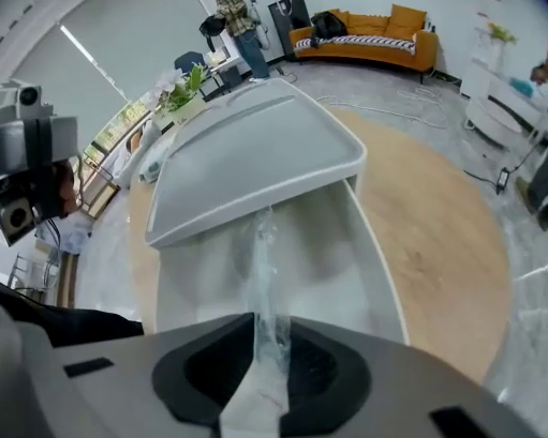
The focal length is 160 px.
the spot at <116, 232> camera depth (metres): 1.44
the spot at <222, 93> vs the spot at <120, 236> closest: spot at <120, 236>
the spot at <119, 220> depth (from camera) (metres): 1.55
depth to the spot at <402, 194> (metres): 0.16
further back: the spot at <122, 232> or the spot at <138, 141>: spot at <138, 141>
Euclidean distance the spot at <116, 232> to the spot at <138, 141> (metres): 1.20
